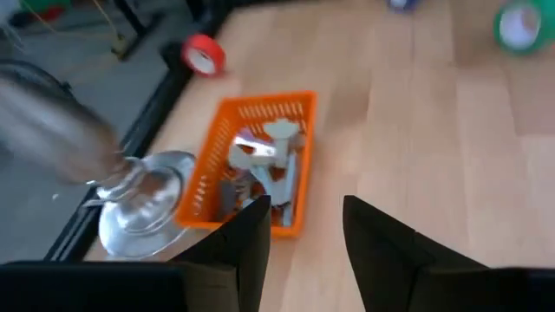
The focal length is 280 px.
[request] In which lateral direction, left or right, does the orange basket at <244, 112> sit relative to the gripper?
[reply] Left.
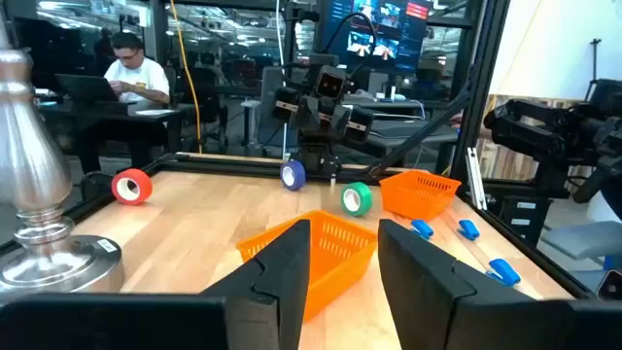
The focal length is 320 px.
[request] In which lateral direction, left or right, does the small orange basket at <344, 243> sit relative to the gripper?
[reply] Right.
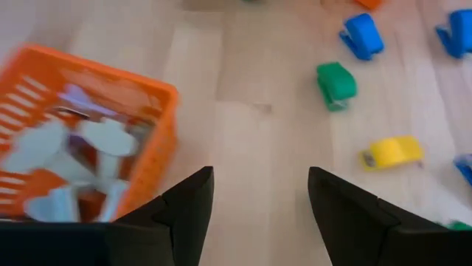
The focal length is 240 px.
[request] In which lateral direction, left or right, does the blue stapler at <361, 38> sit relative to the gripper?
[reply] Right.
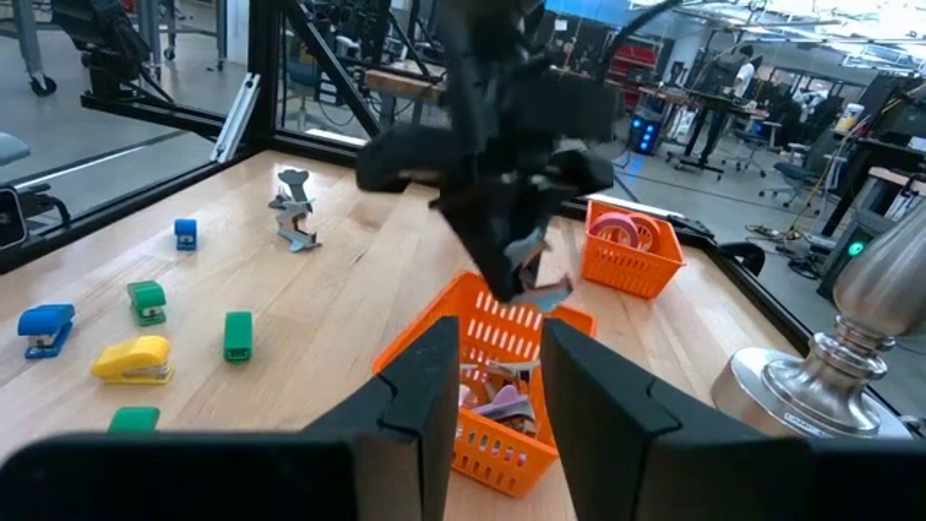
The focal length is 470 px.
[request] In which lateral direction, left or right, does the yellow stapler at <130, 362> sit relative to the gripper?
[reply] Left.
